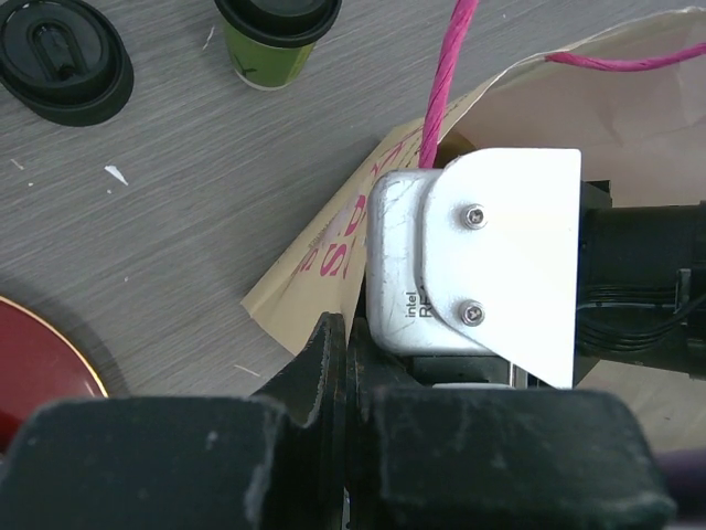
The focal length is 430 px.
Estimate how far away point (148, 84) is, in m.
0.363
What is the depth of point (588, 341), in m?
0.151
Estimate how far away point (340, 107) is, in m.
0.408
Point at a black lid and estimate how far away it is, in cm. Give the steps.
Pixel: (276, 22)
Opposite edges: (231, 24), (331, 24)
Apparent span = 331 - 231 = 100 px
Physical span ≈ 6.7 cm
Distance from the camera = focal length × physical span / apparent span = 430 × 6.7 / 100 = 28.8 cm
